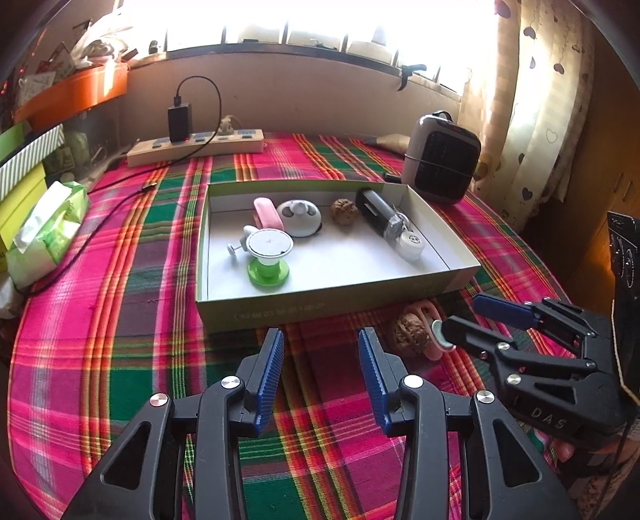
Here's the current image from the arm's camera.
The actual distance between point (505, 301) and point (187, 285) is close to 24.7 centimetres.
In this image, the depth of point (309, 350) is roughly 15.9 centimetres.
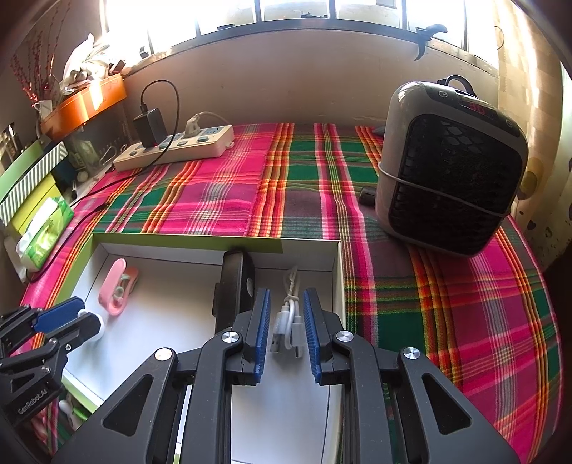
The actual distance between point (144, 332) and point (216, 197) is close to 15.8 centimetres.
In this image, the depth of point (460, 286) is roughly 14.0 centimetres.
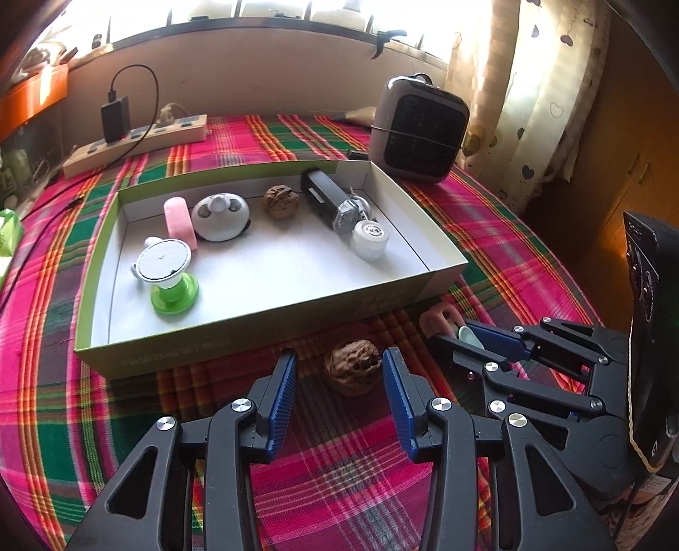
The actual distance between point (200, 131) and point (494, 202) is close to 47.2 centimetres.
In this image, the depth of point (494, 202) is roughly 36.5 centimetres.
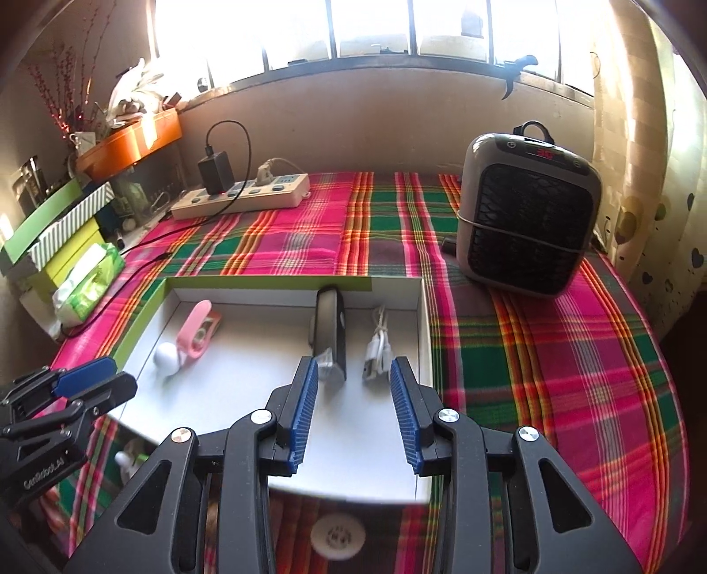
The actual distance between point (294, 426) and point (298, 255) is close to 23.0 centimetres.
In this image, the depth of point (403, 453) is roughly 13.9 centimetres.
